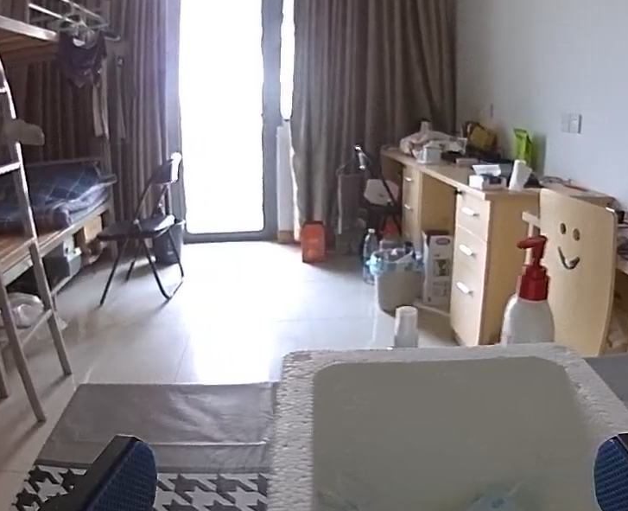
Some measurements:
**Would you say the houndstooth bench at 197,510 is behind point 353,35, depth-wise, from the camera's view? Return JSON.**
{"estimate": false}

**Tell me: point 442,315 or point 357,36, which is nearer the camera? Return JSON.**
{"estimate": "point 442,315"}

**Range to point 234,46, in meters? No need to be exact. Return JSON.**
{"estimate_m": 3.7}

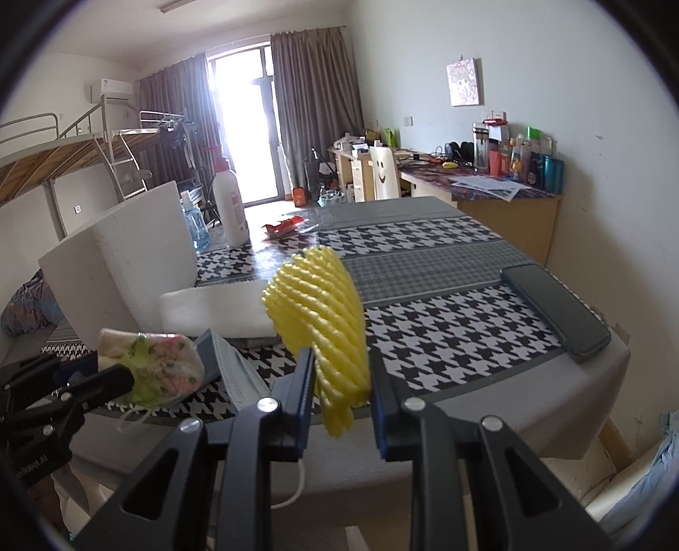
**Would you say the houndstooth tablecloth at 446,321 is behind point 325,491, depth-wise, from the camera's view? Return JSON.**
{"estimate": true}

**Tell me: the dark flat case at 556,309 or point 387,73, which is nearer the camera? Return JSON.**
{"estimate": "dark flat case at 556,309"}

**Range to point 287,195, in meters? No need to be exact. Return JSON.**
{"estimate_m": 3.8}

